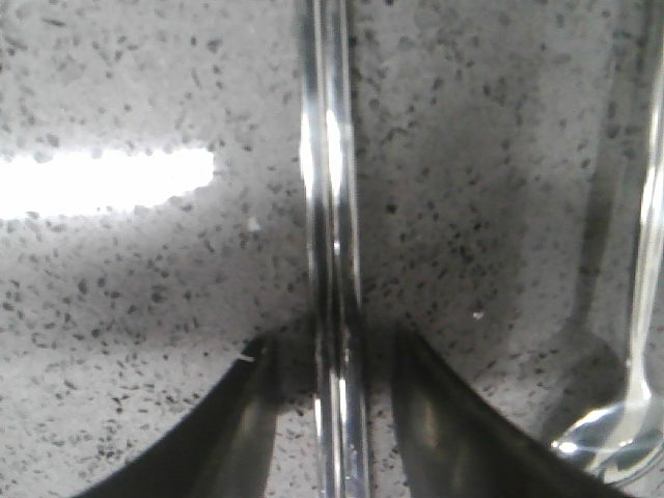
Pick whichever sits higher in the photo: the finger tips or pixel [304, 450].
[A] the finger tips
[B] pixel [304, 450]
[A] the finger tips
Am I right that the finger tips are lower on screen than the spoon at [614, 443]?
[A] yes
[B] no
[B] no
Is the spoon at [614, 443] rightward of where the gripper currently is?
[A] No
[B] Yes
[B] Yes
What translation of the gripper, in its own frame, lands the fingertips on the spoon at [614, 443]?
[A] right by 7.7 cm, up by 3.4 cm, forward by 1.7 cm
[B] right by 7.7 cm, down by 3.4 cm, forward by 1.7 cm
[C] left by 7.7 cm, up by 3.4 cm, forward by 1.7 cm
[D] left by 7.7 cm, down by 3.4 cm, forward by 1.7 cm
[B] right by 7.7 cm, down by 3.4 cm, forward by 1.7 cm
